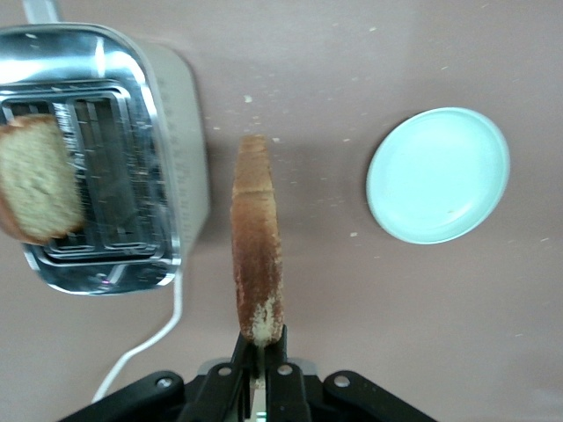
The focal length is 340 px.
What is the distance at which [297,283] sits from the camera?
56.3cm

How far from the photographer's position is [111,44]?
0.870 ft

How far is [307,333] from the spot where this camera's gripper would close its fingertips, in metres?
0.464

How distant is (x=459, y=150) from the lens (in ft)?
1.591

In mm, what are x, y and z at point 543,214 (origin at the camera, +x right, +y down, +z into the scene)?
(409, 0, 534)

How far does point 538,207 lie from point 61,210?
64.2cm

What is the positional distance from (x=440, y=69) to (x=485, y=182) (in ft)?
0.581

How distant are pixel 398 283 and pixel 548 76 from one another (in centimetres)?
36.4

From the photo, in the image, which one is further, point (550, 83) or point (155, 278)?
point (550, 83)

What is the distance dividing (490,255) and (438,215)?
0.415 feet

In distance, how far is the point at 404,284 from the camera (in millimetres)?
571

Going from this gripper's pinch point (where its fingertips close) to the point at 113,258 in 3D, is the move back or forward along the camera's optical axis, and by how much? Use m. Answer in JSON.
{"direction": "forward", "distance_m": 0.170}

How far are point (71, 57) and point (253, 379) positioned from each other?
0.278m

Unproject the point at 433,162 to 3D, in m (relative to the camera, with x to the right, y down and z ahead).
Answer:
(0.215, -0.076, 0.491)

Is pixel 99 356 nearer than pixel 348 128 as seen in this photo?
No

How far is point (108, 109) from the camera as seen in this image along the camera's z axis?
11.58 inches

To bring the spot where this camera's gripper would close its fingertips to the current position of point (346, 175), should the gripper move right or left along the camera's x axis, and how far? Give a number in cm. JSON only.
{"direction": "right", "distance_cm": 10.1}

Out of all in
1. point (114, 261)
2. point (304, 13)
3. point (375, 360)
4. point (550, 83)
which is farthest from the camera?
point (375, 360)

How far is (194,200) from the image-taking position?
0.402m

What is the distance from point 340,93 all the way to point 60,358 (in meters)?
0.651

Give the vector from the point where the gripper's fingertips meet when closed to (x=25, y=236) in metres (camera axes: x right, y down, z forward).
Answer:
(-0.204, -0.045, 0.114)

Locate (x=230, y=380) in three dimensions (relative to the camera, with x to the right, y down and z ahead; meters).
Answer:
(-0.018, 0.055, 0.112)

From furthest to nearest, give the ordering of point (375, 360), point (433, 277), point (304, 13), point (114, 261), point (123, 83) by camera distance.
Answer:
point (375, 360), point (433, 277), point (304, 13), point (114, 261), point (123, 83)

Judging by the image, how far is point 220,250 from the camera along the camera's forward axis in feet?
1.758

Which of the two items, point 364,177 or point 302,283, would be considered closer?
point 364,177

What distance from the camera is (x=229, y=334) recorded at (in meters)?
0.596

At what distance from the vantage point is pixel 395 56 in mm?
443
